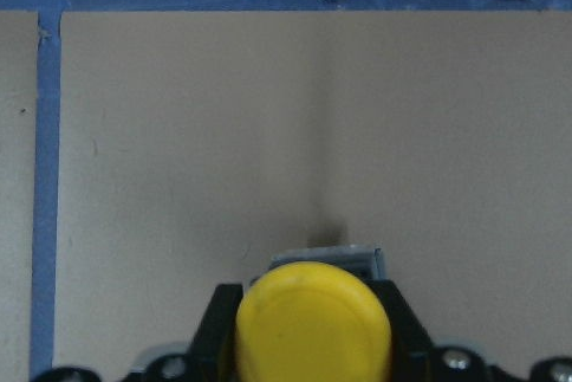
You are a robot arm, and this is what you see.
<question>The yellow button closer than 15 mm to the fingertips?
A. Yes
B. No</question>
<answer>B</answer>
